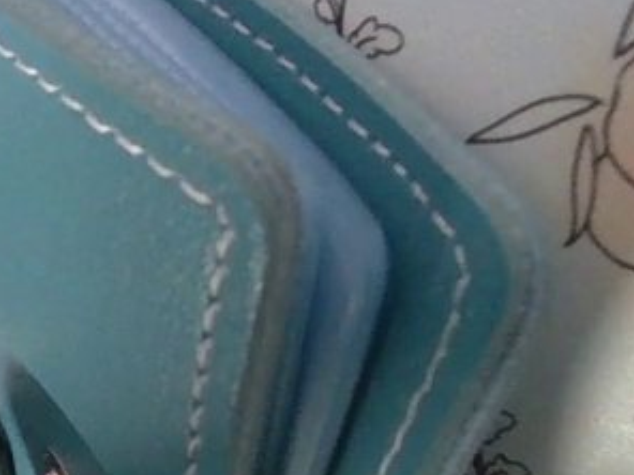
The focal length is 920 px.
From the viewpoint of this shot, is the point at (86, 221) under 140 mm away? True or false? True.
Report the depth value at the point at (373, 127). 60 mm from the camera.
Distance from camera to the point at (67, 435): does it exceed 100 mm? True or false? False.
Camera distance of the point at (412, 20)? The point at (412, 20) sits about 66 mm away.
